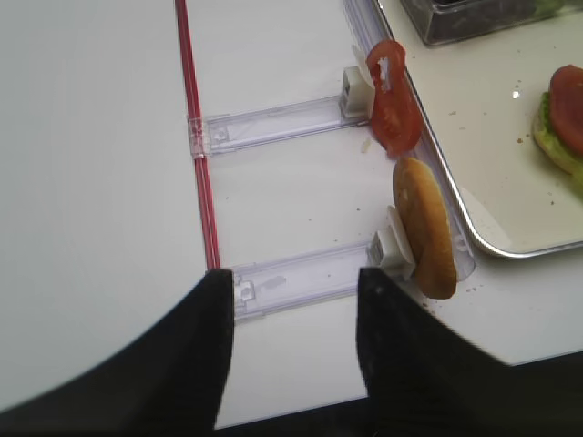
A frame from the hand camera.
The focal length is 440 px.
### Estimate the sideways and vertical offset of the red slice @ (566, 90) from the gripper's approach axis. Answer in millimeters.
right 207 mm; up 21 mm

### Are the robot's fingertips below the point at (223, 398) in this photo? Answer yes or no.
no

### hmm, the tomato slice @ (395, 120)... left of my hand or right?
right

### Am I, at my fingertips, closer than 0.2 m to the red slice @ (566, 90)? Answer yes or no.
no

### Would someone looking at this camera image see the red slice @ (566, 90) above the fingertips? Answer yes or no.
yes

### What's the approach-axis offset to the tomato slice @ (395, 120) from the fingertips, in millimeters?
248 mm

